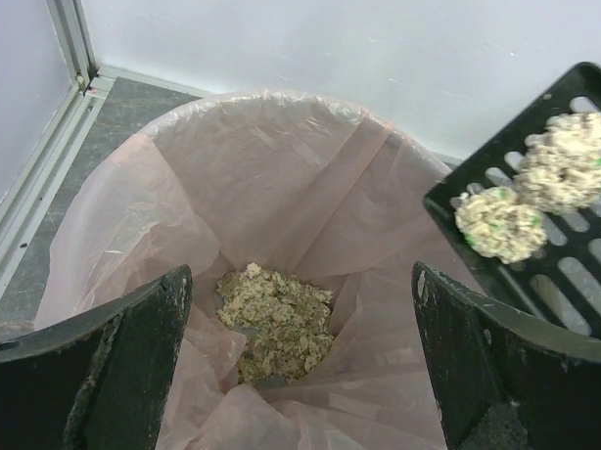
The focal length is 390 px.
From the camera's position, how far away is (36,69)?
0.508 meters

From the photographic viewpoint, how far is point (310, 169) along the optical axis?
316 mm

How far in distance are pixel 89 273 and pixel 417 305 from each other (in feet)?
0.448

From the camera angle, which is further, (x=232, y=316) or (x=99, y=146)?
(x=99, y=146)

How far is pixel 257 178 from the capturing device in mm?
322

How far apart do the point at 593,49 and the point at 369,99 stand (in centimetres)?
31.2

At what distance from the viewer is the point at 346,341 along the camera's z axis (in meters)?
0.353

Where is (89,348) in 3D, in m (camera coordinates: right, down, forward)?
(-0.045, 0.026, 0.081)

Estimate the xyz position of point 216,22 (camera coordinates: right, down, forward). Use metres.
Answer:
(-0.118, -0.284, 0.538)

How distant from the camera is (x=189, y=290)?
149 mm

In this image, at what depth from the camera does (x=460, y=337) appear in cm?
10.1

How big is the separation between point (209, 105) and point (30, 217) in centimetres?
35.4

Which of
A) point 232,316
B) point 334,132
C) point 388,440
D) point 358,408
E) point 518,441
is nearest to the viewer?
point 518,441

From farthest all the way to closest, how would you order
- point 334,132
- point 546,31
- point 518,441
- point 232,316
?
point 546,31 → point 232,316 → point 334,132 → point 518,441

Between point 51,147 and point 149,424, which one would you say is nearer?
point 149,424

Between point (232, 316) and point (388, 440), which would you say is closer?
point (388, 440)

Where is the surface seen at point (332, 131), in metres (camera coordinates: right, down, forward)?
(0.024, -0.069, 0.284)

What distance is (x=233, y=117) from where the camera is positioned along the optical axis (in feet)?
0.842

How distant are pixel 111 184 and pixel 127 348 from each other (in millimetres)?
116

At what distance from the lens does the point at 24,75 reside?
0.488 meters

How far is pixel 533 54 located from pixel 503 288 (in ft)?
1.599

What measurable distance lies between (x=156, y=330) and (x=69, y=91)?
2.020ft

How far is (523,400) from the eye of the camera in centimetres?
7.2
